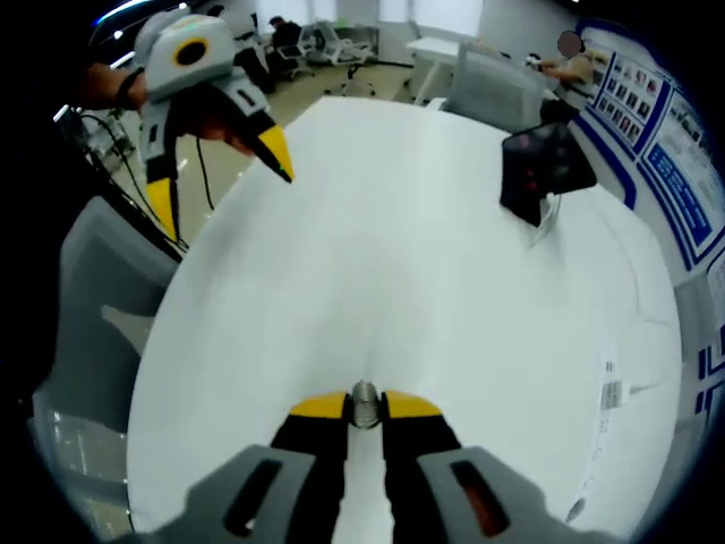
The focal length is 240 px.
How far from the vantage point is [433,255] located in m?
0.24

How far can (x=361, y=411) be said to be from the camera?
0.322 ft

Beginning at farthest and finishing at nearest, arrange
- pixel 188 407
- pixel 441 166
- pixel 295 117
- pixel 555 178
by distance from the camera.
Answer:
pixel 295 117, pixel 441 166, pixel 555 178, pixel 188 407

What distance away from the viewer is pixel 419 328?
21.0 cm

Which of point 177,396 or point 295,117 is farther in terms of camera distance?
point 295,117

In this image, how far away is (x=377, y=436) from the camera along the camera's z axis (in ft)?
0.55

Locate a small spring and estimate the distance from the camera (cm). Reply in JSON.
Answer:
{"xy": [363, 398], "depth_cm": 10.7}

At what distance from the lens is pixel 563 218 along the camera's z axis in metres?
0.28

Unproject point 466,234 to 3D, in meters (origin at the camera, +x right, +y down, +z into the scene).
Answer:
(0.116, -0.055, 0.258)

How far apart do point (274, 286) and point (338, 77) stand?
3.69 meters

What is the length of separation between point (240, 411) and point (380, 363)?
137mm

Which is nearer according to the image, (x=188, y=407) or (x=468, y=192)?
(x=188, y=407)

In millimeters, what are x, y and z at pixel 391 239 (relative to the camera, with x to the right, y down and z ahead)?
(26, -44, 252)

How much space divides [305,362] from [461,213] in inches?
9.60

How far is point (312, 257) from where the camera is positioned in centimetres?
24.1

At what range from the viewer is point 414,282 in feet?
0.76

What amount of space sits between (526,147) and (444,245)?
267 mm

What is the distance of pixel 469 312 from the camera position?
0.22 metres
